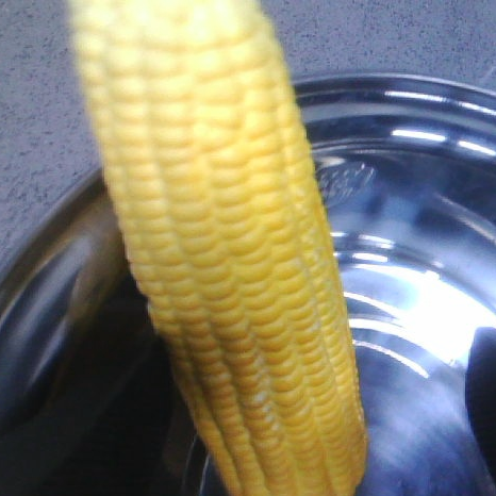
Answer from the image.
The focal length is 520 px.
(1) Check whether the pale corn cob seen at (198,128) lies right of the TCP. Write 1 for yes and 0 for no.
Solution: 0
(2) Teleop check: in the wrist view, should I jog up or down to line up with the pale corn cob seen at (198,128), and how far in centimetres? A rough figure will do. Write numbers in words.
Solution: up: six centimetres
